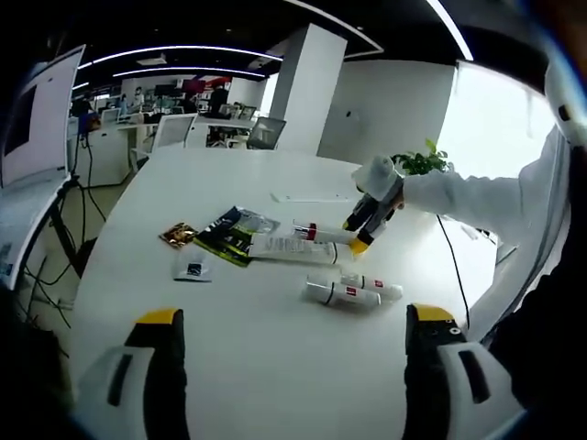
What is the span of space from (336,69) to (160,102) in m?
3.935

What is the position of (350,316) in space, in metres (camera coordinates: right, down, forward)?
(0.081, 0.145, 0.254)

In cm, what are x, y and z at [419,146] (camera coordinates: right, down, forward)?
(168.8, -100.9, 211.2)

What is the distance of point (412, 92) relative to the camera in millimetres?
2011

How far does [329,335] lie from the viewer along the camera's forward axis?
22.2cm

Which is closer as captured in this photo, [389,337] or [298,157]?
[389,337]

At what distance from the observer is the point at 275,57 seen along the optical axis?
3723mm

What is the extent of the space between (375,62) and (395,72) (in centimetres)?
55.6

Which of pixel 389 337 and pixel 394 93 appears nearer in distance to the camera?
pixel 389 337

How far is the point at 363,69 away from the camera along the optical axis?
2.663m

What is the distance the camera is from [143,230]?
292mm

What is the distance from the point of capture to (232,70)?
442.6cm

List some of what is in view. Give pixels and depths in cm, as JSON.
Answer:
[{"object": "white table", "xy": [229, 358], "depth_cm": 16.6}, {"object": "green-black packet", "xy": [227, 235], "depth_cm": 34.9}]

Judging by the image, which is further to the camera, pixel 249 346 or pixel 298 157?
pixel 298 157

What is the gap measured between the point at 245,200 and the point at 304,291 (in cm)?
29.8

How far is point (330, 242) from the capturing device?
1.204 ft

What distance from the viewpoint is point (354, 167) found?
3.957ft

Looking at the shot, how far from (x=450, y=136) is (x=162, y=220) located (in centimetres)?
291.3
